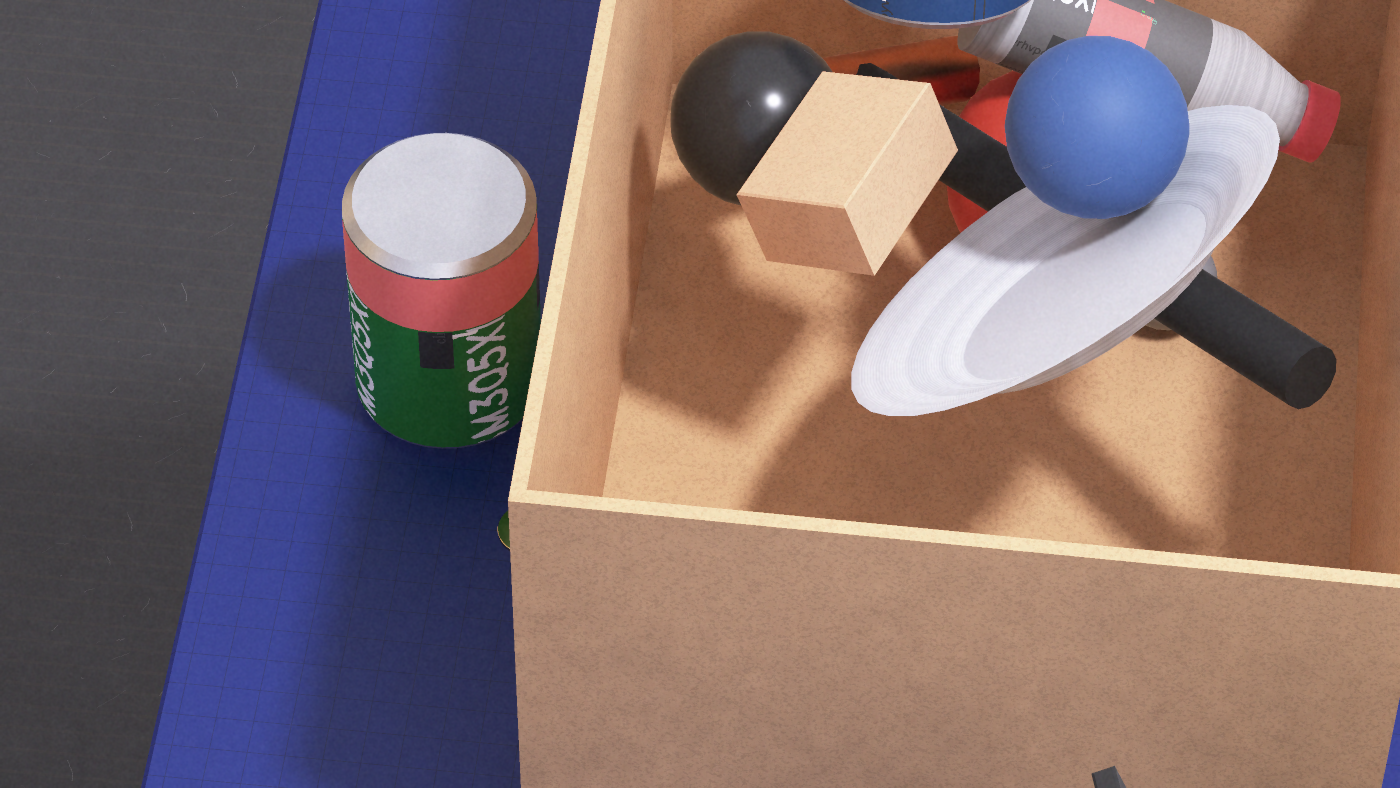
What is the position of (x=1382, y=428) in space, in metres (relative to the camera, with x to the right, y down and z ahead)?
(0.246, 0.012, 1.710)

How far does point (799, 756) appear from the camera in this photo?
1654mm

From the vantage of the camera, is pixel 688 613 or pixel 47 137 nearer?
pixel 688 613

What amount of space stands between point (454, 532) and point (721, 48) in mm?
217

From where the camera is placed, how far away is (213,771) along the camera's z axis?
175.9 centimetres

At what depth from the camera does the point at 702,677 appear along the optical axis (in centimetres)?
162.4

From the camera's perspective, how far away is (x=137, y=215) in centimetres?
275.9

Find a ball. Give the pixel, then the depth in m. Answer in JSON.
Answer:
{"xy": [738, 105], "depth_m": 1.758}

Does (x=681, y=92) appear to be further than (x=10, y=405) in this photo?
No

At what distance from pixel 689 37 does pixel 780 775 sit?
40.5cm

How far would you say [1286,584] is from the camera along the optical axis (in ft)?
5.07

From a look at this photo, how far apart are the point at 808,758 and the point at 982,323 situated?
18.4 centimetres

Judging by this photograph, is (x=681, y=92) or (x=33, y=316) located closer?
(x=681, y=92)

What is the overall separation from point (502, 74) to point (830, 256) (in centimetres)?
30.2

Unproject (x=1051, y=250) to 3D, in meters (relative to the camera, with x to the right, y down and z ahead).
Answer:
(0.130, -0.053, 1.751)

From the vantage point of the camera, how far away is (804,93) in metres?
1.76

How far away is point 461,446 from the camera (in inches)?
72.88

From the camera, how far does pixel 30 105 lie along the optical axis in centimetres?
281.4
